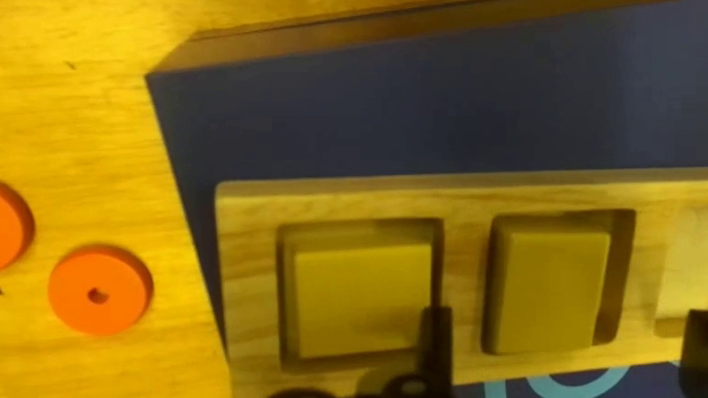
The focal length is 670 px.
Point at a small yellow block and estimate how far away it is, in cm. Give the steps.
Position in the image: (551, 249)
Opposite edges: (541, 350), (553, 217)
Size in pixels = √((553 - 541)² + (350 - 217)²) = 134 px
Actual size ≈ 3.6 cm
Distance from the camera = focal length · actual size / size in pixels = 670 · 3.6 / 134 = 18.0 cm
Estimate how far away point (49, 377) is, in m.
0.284
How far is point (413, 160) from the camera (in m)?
0.163
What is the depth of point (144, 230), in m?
0.271
